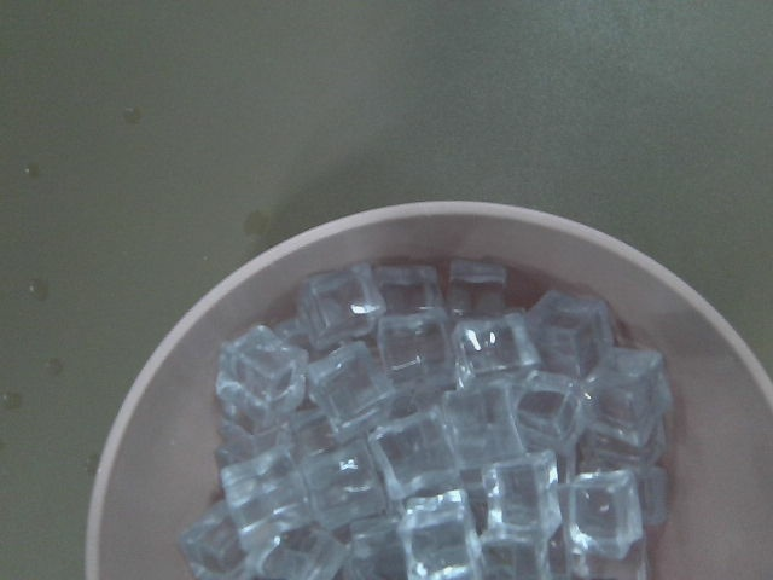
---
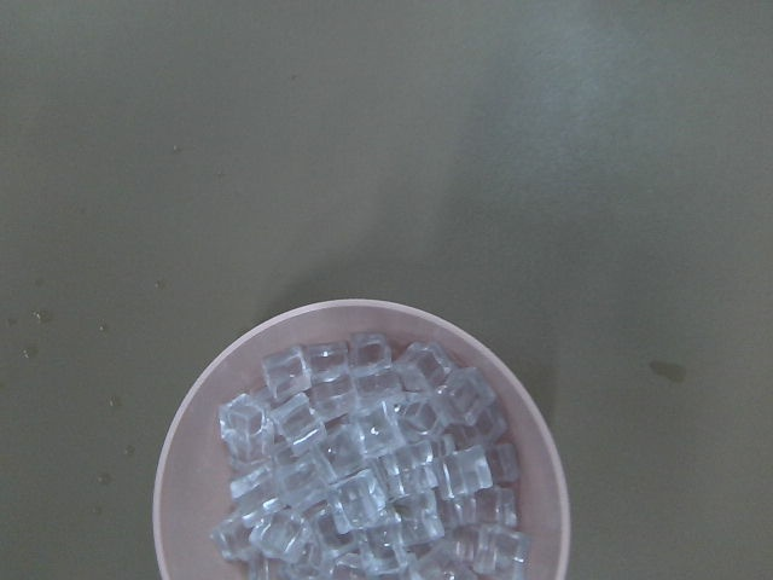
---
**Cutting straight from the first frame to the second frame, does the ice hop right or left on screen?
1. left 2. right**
1.

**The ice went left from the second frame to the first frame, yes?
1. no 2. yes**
1.

